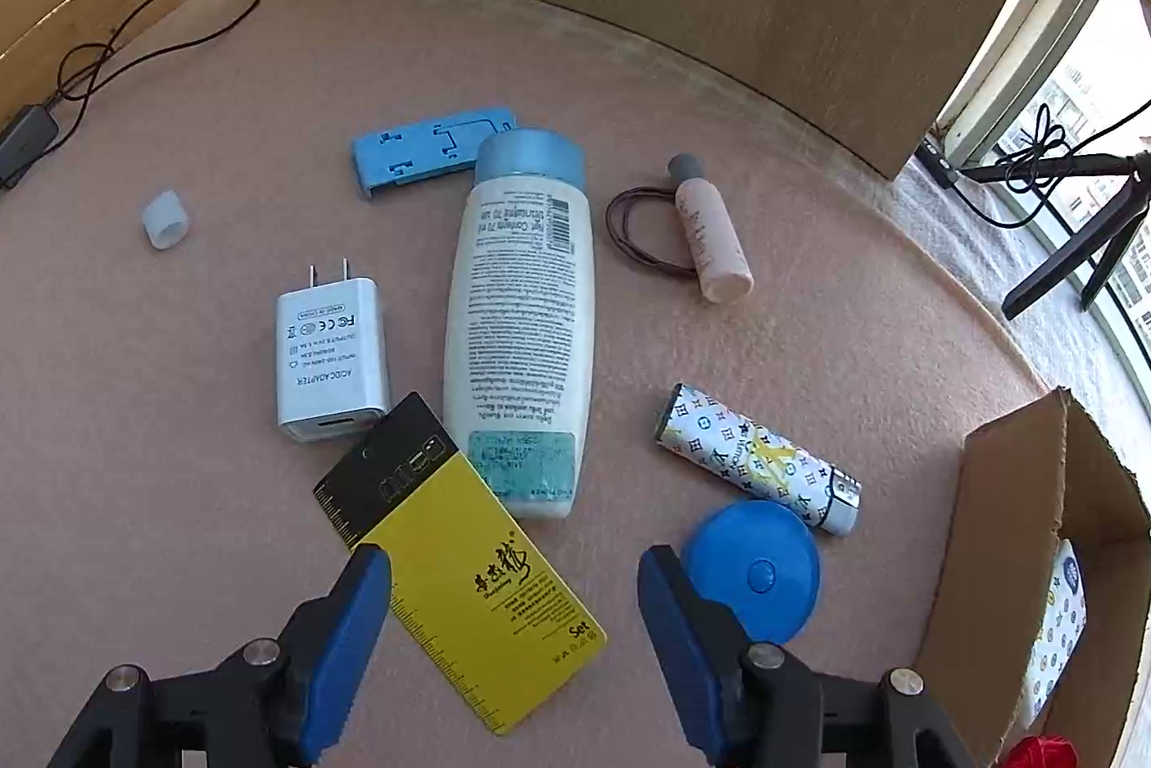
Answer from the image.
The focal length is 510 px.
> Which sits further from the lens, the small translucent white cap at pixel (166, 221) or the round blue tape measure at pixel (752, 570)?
small translucent white cap
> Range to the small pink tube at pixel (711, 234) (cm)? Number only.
16.7
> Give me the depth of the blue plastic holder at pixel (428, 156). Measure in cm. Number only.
19.2
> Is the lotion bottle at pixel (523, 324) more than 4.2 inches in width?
No.
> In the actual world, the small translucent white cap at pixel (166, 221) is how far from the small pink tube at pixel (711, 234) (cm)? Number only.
23.3
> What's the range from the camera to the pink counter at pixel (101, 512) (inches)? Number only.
5.9
